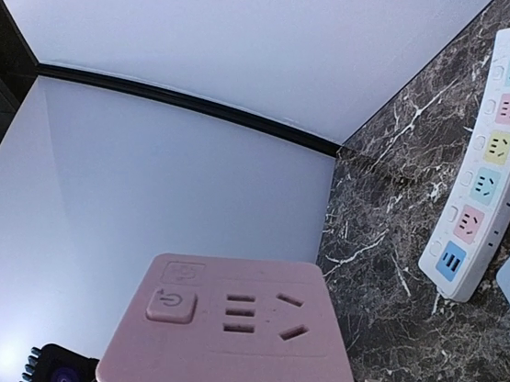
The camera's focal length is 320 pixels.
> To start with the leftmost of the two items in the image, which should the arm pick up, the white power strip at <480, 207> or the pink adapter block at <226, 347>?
The pink adapter block
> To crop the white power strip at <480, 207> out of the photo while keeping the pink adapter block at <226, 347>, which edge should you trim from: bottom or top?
Top
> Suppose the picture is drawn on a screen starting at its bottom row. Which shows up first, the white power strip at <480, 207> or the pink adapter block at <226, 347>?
The pink adapter block
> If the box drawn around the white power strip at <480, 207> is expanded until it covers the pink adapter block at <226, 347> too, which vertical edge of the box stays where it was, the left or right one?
Right
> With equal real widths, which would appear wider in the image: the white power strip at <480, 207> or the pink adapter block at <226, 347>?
The pink adapter block
